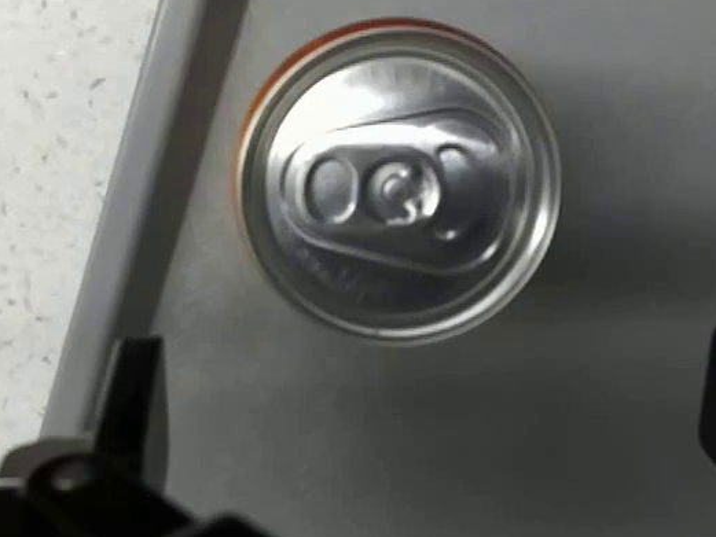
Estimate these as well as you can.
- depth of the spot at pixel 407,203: 17cm
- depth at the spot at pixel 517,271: 17cm
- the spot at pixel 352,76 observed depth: 17cm
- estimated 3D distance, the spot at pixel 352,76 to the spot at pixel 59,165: 13cm
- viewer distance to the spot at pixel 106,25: 26cm
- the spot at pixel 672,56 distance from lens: 27cm
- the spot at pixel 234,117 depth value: 27cm
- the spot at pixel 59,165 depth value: 27cm
